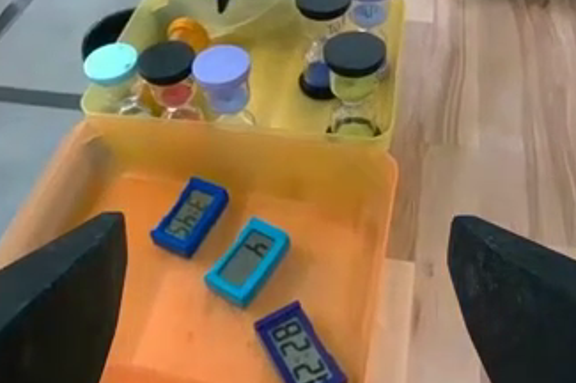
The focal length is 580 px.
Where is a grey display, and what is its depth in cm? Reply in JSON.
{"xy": [256, 243], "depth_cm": 42.5}
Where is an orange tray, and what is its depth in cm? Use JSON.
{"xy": [311, 185], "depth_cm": 44.9}
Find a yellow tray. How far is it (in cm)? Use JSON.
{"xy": [261, 22], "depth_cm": 59.3}
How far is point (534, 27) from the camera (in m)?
0.572
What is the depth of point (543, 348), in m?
0.084
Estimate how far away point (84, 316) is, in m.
0.084
